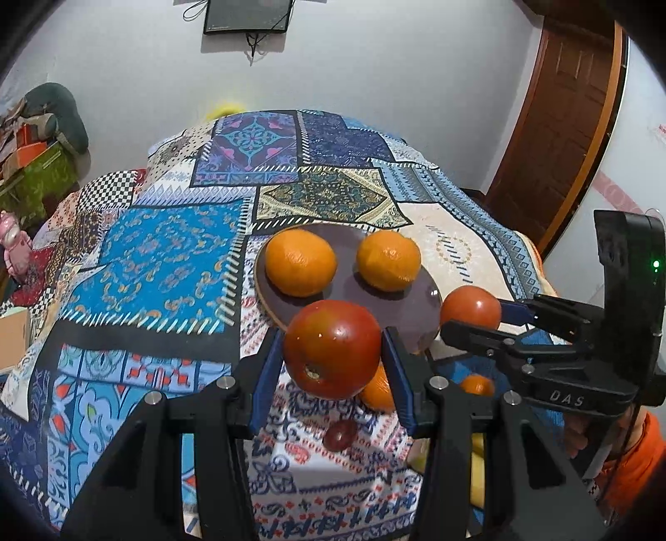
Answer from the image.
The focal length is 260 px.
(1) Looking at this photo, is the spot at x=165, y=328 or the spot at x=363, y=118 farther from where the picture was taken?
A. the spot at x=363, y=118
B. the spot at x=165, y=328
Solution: A.
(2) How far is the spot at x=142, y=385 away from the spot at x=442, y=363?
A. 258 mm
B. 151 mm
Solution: A.
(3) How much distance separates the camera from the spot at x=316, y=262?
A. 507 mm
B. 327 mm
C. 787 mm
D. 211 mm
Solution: D.
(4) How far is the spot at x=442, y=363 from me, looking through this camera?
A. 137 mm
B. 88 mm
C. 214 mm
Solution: C.
